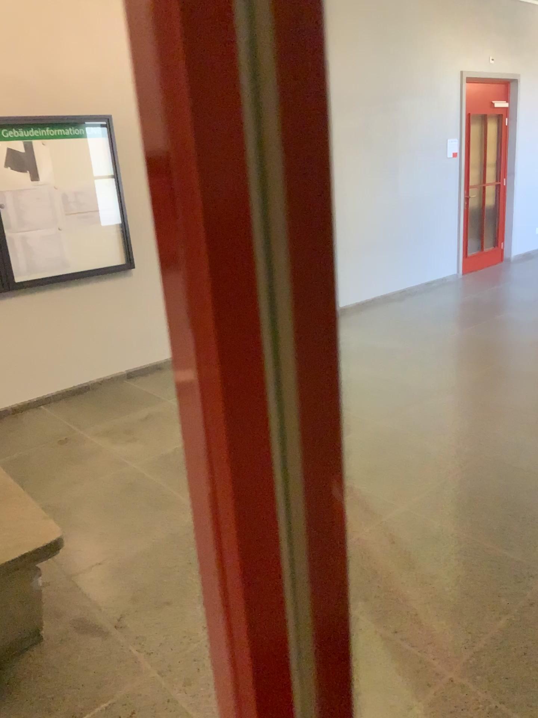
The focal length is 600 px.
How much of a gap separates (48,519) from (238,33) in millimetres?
2208

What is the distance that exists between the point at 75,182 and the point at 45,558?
3.10 metres

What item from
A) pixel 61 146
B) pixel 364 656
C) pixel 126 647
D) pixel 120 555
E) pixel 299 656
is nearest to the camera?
pixel 299 656

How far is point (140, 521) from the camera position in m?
2.83

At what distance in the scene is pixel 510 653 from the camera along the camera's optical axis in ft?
6.21

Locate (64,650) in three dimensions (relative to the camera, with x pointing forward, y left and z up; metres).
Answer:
(2.08, 0.71, -1.05)

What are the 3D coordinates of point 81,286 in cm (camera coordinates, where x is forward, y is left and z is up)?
(448, 140, 49)

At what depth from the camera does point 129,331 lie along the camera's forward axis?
482 cm

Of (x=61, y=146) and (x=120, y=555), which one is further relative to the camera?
(x=61, y=146)

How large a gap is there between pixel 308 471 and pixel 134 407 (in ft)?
13.5

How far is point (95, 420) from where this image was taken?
4.05 meters

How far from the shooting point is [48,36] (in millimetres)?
4066

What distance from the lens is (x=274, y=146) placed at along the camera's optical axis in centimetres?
23

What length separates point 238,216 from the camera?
0.22 m

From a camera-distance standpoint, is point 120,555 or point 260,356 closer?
point 260,356

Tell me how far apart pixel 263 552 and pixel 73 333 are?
450 cm

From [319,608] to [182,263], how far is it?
0.64 feet

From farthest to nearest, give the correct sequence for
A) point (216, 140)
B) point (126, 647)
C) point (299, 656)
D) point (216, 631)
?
point (126, 647), point (216, 631), point (299, 656), point (216, 140)

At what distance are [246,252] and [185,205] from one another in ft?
0.21

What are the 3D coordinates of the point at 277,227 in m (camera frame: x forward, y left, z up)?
(0.24, 0.00, 0.05)

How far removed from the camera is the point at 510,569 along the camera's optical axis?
2.23m

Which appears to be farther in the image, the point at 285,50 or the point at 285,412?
the point at 285,412

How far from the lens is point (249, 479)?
0.85ft
